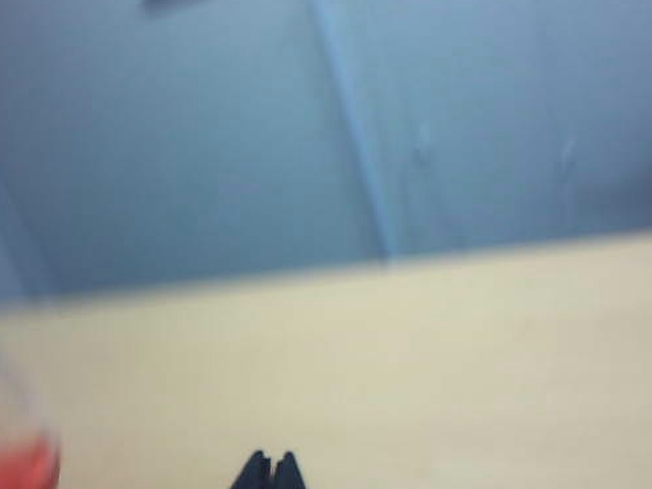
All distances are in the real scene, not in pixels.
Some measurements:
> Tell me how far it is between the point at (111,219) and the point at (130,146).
about 0.32 metres
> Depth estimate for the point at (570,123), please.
about 1.71 metres
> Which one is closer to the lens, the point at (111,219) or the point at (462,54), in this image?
the point at (462,54)
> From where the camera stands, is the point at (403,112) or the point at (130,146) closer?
the point at (403,112)
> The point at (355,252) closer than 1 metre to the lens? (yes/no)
no
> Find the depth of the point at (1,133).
about 2.24 metres
